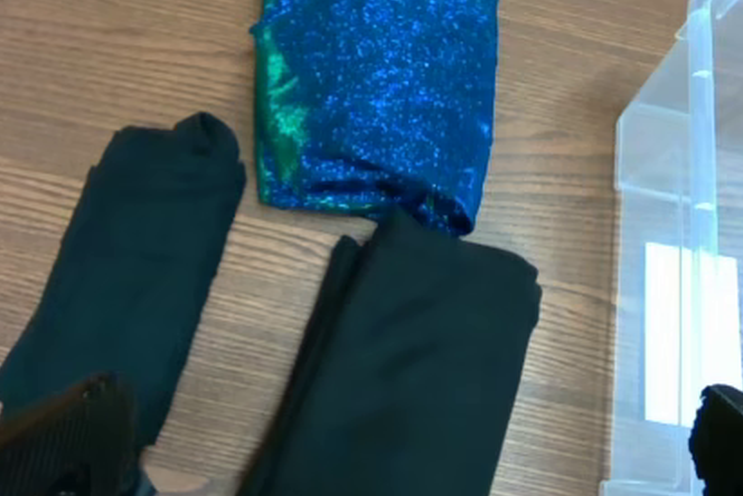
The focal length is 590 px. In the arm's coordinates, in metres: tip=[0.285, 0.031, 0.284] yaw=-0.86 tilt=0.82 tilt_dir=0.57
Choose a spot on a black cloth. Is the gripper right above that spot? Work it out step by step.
Black cloth: at (382, 442)
Spot straight below the gripper: (337, 411)
Error right in the picture ≈ 0.025 m
Error up in the picture ≈ -0.015 m
Picture right, in the arm's axes = (cos(yaw), sin(yaw)) = (cos(-0.86), sin(-0.86)) = (0.652, -0.758)
Picture up, in the arm's axes = (-sin(yaw), cos(yaw)) = (0.758, 0.652)
Move = error right × picture right + error up × picture up = 0.025 × (0.652, -0.758) + (-0.015) × (0.758, 0.652) = (0.005, -0.029) m
New position = tip + move = (0.285, 0.031) + (0.005, -0.029) = (0.290, 0.002) m
Length of the move = √(0.005² + (-0.029)²) = 0.029 m
Lined up (within 0.02 m)? 0.029 ≥ 0.02, so no
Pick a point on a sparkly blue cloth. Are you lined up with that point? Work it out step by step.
Sparkly blue cloth: at (375, 33)
Spot straight below the gripper: (337, 411)
Error right in the picture ≈ 0.010 m
Error up in the picture ≈ 0.229 m
Picture right, in the arm's axes = (cos(yaw), sin(yaw)) = (cos(-0.86), sin(-0.86)) = (0.652, -0.758)
Picture up, in the arm's axes = (-sin(yaw), cos(yaw)) = (0.758, 0.652)
Move = error right × picture right + error up × picture up = 0.010 × (0.652, -0.758) + 0.229 × (0.758, 0.652) = (0.180, 0.142) m
New position = tip + move = (0.285, 0.031) + (0.180, 0.142) = (0.465, 0.173) m
Length of the move = √(0.180² + 0.142²) = 0.229 m
Lined up (within 0.02 m)? 0.229 ≥ 0.02, so no
